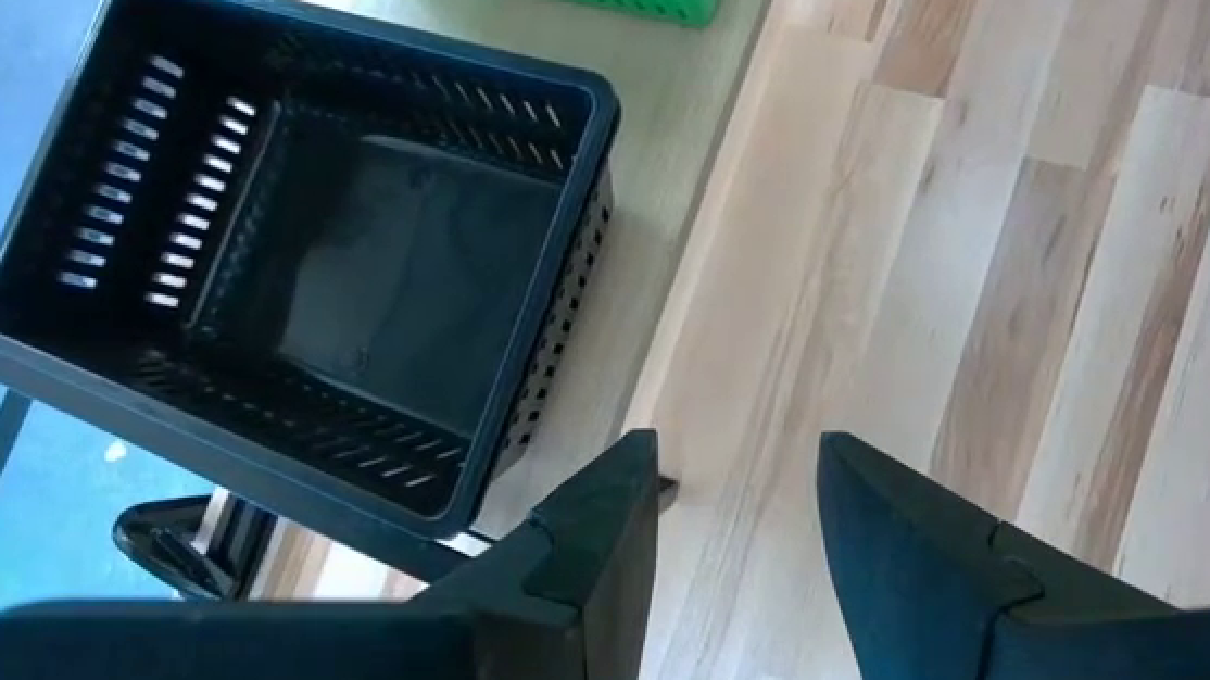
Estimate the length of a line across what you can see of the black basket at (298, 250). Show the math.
True size ~ 13.1 cm
Edges: (216, 481), (379, 23)
Size in pixels = sqrt((379 - 216)**2 + (481 - 23)**2) = 486 px
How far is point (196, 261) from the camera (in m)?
0.232
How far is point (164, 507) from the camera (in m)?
0.394
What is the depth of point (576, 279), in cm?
19.6
